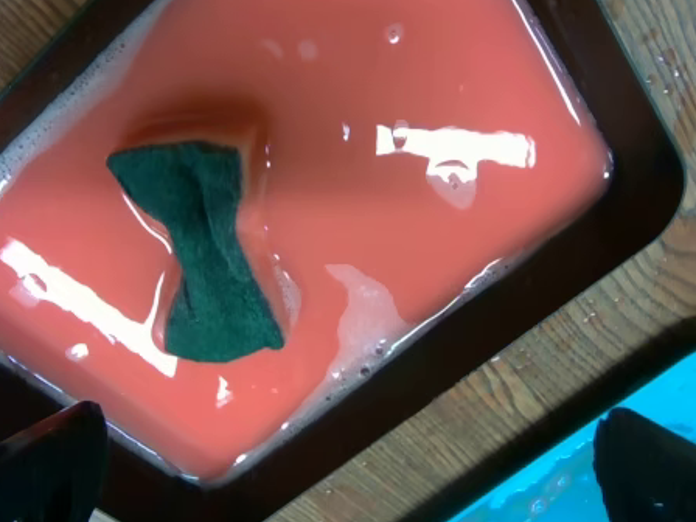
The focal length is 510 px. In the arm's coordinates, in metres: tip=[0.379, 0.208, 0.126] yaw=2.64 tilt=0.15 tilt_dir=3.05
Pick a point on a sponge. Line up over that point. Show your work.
Sponge: at (176, 177)
Going straight down, the gripper lands at: (309, 216)
Offset right in the image ≈ -0.046 m
Offset up in the image ≈ 0.025 m
Image right, in the arm's axes = (cos(yaw), sin(yaw)) = (cos(2.64), sin(2.64)) = (-0.877, 0.481)
Image up, in the arm's axes = (-sin(yaw), cos(yaw)) = (-0.481, -0.877)
Move = offset right × image right + offset up × image up = -0.046 × (-0.877, 0.481) + 0.025 × (-0.481, -0.877) = (0.028, -0.044) m
Target = tip + move = (0.379, 0.208) + (0.028, -0.044) = (0.407, 0.164) m
Length of the move = √(0.028² + (-0.044)²) = 0.052 m
Lined up already (within 0.02 m)? 0.052 ≥ 0.02, so no
